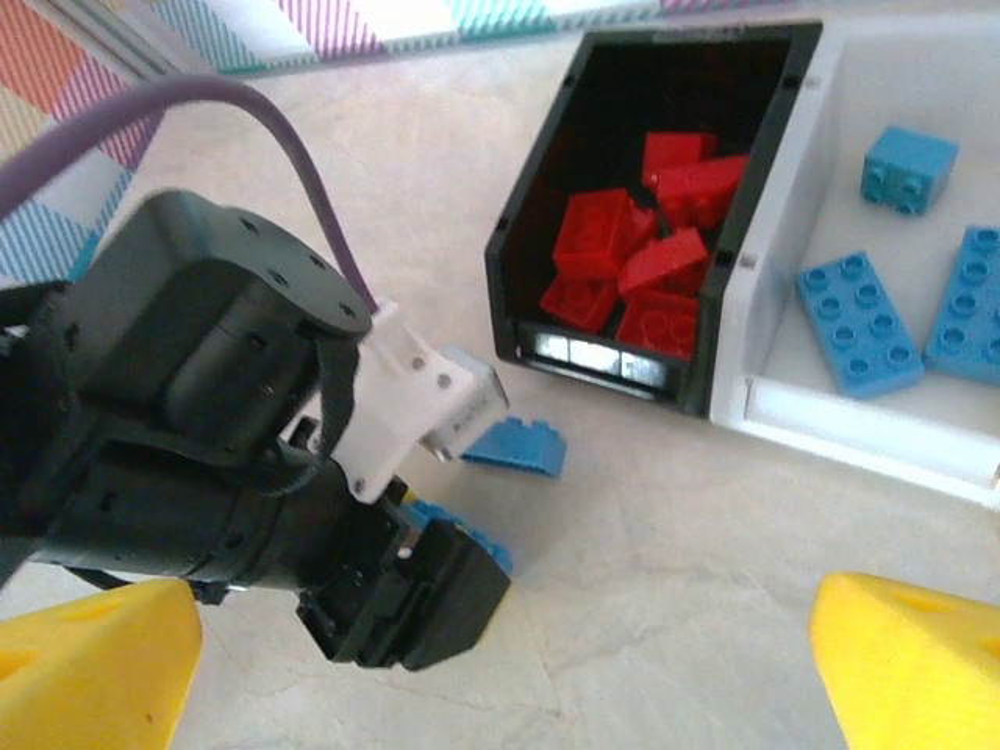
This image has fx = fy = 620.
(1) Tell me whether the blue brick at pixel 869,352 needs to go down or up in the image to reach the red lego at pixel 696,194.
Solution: up
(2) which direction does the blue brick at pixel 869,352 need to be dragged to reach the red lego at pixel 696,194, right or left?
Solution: left
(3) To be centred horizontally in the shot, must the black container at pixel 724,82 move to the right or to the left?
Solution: left
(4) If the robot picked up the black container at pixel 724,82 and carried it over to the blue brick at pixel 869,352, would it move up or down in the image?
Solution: down
